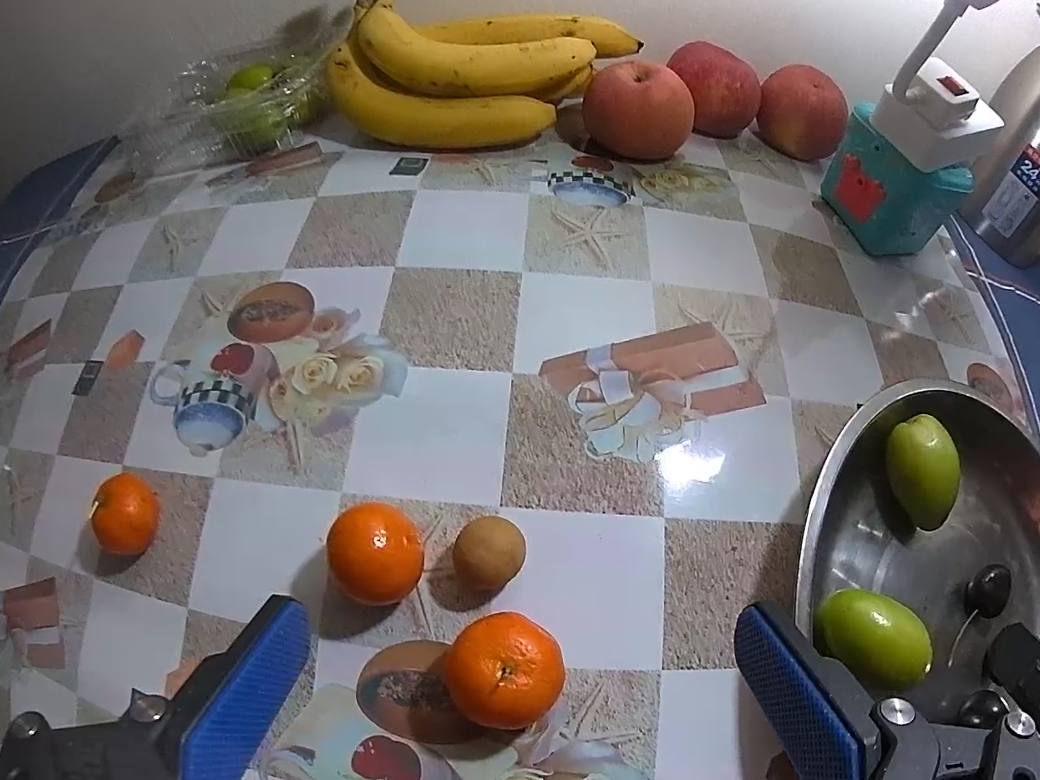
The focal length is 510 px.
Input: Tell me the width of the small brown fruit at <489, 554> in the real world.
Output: about 2.8 centimeters
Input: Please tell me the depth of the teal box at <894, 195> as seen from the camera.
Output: about 22.5 centimeters
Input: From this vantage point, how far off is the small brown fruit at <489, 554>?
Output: about 17.6 centimeters
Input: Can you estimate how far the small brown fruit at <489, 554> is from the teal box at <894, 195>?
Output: about 31.4 centimeters
